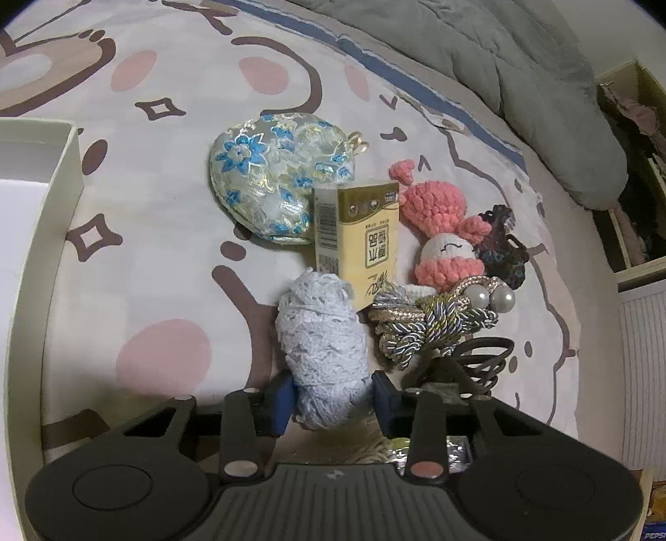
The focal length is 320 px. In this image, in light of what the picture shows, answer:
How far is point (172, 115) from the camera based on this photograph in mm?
172

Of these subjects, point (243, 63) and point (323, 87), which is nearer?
point (243, 63)

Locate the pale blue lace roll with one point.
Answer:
(322, 346)

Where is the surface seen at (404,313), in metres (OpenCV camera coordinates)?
(0.044, 0.026, 0.190)

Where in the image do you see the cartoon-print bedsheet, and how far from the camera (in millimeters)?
(166, 249), 148 millimeters

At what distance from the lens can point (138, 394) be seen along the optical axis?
11.7cm

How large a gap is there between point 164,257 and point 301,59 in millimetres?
221

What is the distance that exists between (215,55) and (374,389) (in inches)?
10.38

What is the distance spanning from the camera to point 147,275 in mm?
138

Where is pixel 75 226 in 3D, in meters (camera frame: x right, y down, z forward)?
(-0.133, -0.028, 0.123)

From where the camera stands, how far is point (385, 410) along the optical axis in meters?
0.110

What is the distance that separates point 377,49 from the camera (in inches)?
14.89

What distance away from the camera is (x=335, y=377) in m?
0.133

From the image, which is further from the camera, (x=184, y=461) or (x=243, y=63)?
(x=243, y=63)

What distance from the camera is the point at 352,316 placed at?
148 mm

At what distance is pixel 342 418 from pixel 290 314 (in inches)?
2.10

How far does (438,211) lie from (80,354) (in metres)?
0.255

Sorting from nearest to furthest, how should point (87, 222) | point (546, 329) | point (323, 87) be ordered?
point (87, 222) → point (323, 87) → point (546, 329)

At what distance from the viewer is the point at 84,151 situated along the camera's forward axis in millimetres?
134
